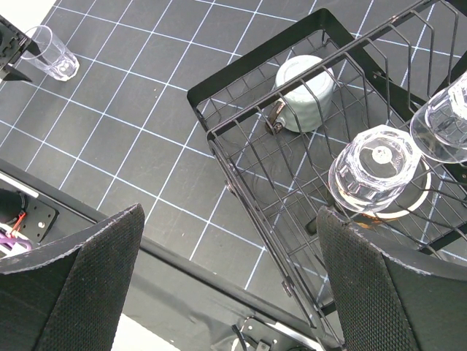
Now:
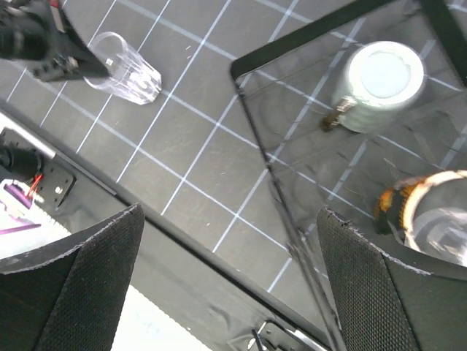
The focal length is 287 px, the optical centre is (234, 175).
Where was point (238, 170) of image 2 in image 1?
[206, 181]
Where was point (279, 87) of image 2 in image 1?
[232, 109]
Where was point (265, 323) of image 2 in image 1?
[246, 320]
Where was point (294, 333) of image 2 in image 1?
[275, 325]
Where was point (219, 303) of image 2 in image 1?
[200, 308]
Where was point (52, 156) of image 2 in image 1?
[35, 196]
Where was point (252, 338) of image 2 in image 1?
[235, 338]
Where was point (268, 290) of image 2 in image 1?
[244, 288]
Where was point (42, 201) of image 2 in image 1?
[25, 238]
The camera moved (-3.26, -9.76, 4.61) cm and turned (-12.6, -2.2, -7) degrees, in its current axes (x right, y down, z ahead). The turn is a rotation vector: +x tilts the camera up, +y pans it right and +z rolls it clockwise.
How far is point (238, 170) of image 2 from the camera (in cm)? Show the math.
Match in image 1: (206, 181)
Lens distortion: small
Corrected for the turn = (206, 181) rotated by (12.6, 2.2, 7) degrees = (220, 114)
Disparity in y = 114 - 170 = -56 px
Pixels from centre = 114 - 175 = -61 px
Depth = (focal length * move down - pixels from centre * move ahead) / disparity = (287 * (-9.76) - (-61) * 4.61) / (-56) = (-2801.12 - (-281.21)) / (-56) = -2519.91 / (-56) = 45.0 cm
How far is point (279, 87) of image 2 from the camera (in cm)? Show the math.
Match in image 1: (232, 109)
Lens distortion: small
Corrected for the turn = (232, 109) rotated by (12.6, 2.2, 7) degrees = (256, 39)
Disparity in y = 39 - 87 = -48 px
Pixels from centre = 39 - 175 = -136 px
Depth = (focal length * move down - pixels from centre * move ahead) / disparity = (287 * (-9.76) - (-136) * 4.61) / (-48) = (-2801.12 - (-626.96)) / (-48) = -2174.16 / (-48) = 45.3 cm
